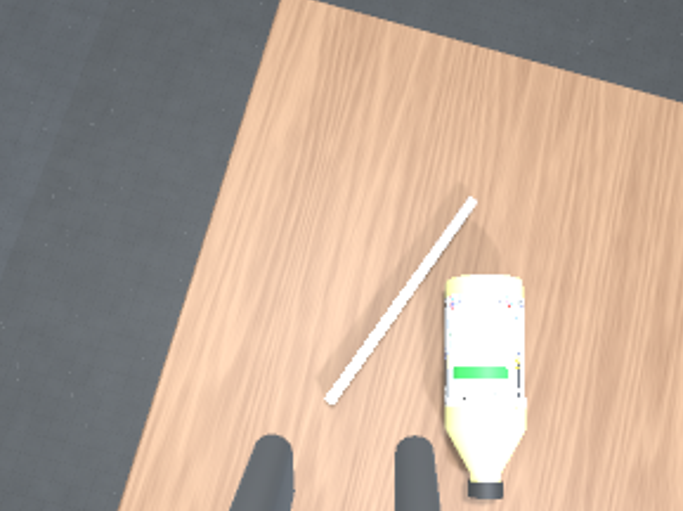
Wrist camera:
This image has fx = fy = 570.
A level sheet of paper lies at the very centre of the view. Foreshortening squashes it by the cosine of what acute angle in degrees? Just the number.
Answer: 15
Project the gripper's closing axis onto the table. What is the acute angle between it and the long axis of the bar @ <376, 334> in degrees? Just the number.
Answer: 55
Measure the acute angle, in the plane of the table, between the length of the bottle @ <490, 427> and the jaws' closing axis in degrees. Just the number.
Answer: 89
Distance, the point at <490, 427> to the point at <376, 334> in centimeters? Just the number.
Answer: 13
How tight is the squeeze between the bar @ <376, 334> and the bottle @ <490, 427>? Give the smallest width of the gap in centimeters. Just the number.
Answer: 2
